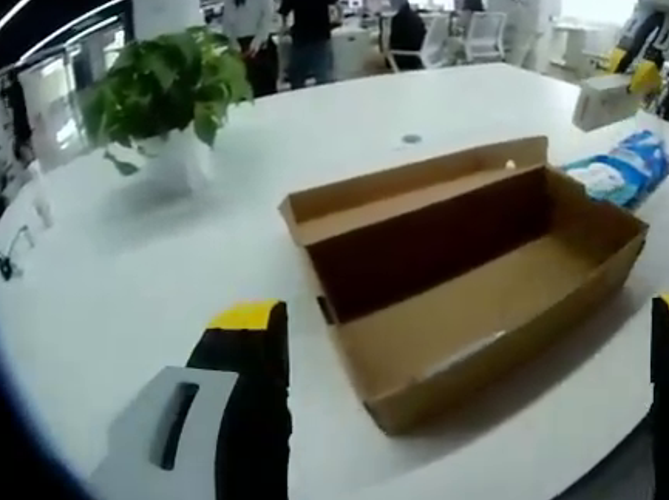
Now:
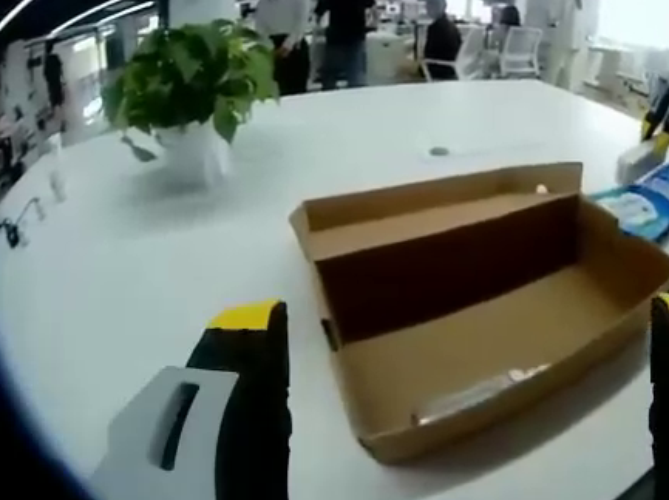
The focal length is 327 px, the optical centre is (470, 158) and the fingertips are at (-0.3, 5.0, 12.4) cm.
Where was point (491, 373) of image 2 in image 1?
[480, 335]
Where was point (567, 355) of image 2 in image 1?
[546, 310]
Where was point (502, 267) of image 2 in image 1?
[479, 239]
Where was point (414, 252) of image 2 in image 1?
[397, 230]
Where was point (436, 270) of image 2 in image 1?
[419, 245]
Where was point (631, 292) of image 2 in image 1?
[600, 252]
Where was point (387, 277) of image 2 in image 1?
[374, 253]
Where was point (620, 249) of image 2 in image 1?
[589, 215]
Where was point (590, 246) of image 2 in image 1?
[561, 214]
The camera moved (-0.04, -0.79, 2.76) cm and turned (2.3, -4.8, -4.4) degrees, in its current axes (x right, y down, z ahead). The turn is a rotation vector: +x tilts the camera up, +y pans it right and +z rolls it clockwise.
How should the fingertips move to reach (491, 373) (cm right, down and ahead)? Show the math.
Match in image 1: (480, 335)
Lens distortion: too large to triangulate
Estimated depth ≈ 23.9 cm
Right of the camera ≈ 1.8 cm
Down from the camera ≈ 18.6 cm
From the fingertips = (right, down, depth) - fingertips = (1.8, 18.6, 23.9) - (-0.3, 5.0, 12.4) = (2.1, 13.6, 11.5) cm
Would the fingertips close on that exact spot? no
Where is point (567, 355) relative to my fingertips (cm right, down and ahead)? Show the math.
Match in image 1: (546, 310)
Lens distortion: too large to triangulate
Estimated depth ≈ 17.3 cm
Right of the camera ≈ 6.1 cm
Down from the camera ≈ 12.5 cm
From the fingertips = (right, down, depth) - fingertips = (6.1, 12.5, 17.3) - (-0.3, 5.0, 12.4) = (6.4, 7.5, 4.9) cm
Would the fingertips close on that exact spot? no
